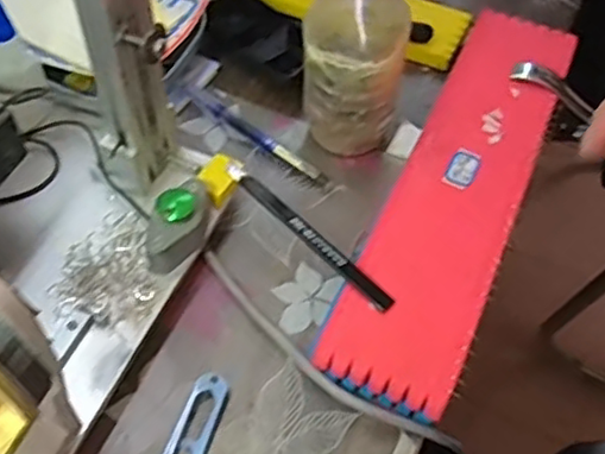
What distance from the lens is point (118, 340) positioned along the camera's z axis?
1.379 ft

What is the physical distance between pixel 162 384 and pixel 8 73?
223mm

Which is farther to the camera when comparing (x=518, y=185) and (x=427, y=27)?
(x=427, y=27)

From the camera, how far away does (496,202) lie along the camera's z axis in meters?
0.482

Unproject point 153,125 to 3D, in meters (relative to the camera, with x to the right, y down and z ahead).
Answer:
(-0.093, -0.064, 0.455)

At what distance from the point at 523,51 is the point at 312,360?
30.9 cm

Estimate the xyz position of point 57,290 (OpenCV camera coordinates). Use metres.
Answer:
(-0.145, 0.038, 0.435)

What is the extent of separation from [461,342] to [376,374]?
55mm

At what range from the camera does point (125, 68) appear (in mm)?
399

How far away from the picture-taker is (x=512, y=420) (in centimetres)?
105.9

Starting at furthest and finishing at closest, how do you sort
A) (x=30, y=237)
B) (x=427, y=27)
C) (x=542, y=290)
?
(x=542, y=290) → (x=427, y=27) → (x=30, y=237)

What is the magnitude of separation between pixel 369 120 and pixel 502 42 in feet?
0.521

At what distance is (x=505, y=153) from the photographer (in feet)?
1.658

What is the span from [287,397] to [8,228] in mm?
211

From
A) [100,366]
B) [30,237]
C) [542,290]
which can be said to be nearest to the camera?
[100,366]

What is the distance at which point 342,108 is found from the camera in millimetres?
498

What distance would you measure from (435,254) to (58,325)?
0.229 meters

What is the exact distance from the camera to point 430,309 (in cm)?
43.6

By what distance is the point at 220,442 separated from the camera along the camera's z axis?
0.407 metres

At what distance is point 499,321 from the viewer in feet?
3.759

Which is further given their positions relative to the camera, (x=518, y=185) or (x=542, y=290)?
(x=542, y=290)

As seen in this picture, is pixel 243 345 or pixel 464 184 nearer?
pixel 243 345

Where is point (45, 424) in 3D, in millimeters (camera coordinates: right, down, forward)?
(-125, 96, 361)
